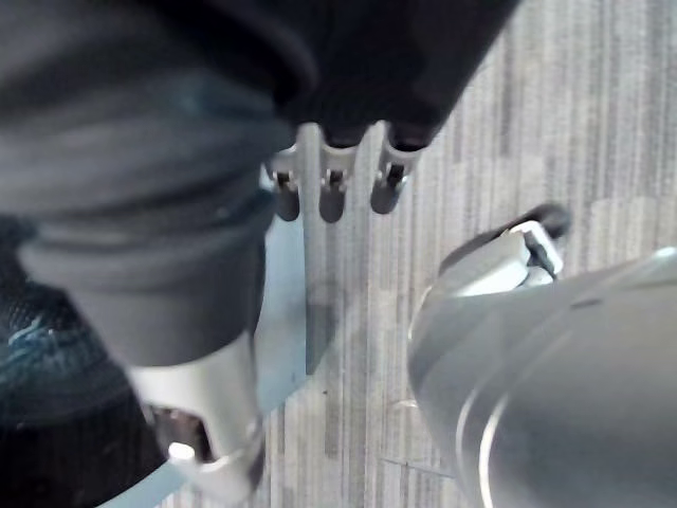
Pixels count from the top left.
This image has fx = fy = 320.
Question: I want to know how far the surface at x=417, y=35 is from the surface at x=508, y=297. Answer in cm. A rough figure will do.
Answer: Approximately 13 centimetres.

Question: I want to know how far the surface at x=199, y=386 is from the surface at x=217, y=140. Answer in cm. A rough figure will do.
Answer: Approximately 4 centimetres.

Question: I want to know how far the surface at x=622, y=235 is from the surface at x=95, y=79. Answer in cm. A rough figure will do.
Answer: Approximately 62 centimetres.

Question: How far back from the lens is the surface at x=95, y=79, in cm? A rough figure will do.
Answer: 3 centimetres from the camera.

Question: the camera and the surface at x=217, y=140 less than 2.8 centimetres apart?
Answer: no

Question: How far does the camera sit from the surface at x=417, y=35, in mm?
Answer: Around 57 millimetres.

